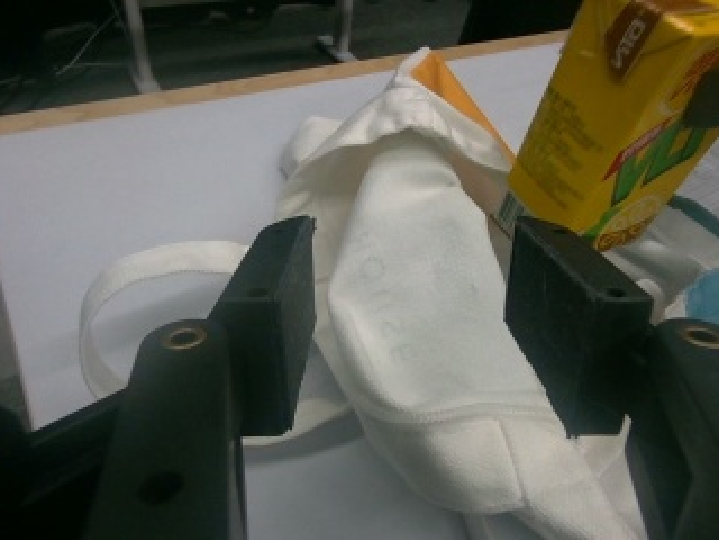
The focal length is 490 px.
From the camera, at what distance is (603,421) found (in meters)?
0.08

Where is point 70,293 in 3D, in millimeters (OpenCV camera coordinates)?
(-155, 13, 266)

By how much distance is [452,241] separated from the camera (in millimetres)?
195

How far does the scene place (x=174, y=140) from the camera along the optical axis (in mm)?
373

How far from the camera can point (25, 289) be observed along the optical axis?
265mm

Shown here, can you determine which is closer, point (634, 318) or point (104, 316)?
point (634, 318)

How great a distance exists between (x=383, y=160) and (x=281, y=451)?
139mm

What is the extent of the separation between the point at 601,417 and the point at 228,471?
0.06 meters

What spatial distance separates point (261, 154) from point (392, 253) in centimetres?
21.7

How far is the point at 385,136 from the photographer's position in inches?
8.95

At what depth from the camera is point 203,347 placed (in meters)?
0.07

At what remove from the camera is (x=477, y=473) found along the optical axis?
140mm

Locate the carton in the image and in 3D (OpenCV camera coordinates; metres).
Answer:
[639, 111], at (0.097, -0.055, 0.164)

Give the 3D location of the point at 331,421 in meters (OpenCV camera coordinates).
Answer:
(-0.013, 0.073, 0.234)

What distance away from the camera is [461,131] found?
23.8 cm

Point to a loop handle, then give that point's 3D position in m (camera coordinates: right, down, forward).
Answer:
(142, 273), at (-0.085, 0.001, 0.195)

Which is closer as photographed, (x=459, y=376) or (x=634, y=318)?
(x=634, y=318)

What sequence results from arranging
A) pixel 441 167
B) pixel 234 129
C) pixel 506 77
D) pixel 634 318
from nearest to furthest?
pixel 634 318, pixel 441 167, pixel 234 129, pixel 506 77

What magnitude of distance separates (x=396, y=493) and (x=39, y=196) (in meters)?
0.28
